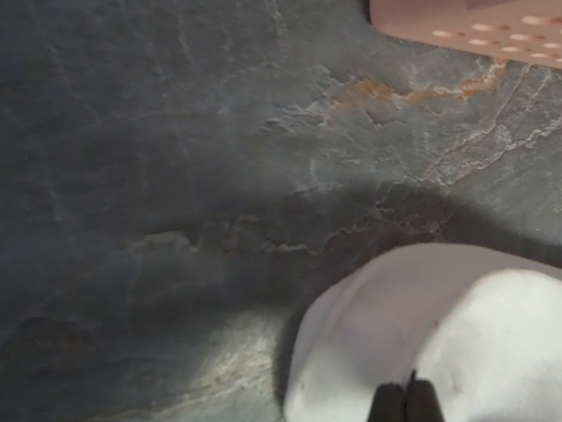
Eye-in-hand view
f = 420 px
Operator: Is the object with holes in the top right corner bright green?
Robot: No, it's pinkish.
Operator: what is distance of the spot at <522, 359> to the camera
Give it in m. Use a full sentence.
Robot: In this image, the depth of the spot at <522, 359> is roughly 0.138 meters.
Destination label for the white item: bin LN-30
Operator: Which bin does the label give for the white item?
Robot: Bin LN-30
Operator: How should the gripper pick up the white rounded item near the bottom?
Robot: Close the jaws gently around it and lift slowly, in case it is soft or slippery.
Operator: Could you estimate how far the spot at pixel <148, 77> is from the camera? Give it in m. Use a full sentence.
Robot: Along the camera's viewing axis, the spot at pixel <148, 77> is 0.108 meters out.
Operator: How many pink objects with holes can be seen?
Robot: One
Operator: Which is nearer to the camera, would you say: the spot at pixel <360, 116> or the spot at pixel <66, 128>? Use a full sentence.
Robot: Looking at the spot at pixel <360, 116> and the spot at pixel <66, 128>, the camera sits closer to the spot at pixel <66, 128>.
